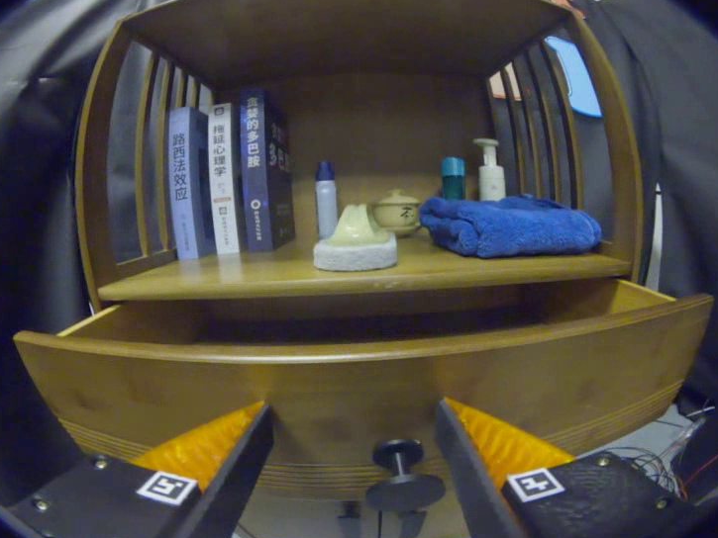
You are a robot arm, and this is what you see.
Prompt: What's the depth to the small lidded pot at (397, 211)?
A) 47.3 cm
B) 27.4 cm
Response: A)

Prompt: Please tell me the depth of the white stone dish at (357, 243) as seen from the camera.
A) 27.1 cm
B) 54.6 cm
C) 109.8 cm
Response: A)

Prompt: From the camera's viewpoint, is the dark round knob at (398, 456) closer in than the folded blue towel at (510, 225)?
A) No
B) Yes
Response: B)

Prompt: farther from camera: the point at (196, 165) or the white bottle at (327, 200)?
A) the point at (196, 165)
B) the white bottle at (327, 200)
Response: B)

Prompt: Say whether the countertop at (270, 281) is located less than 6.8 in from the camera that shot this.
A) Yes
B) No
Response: B)

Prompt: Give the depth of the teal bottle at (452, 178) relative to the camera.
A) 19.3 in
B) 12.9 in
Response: A)

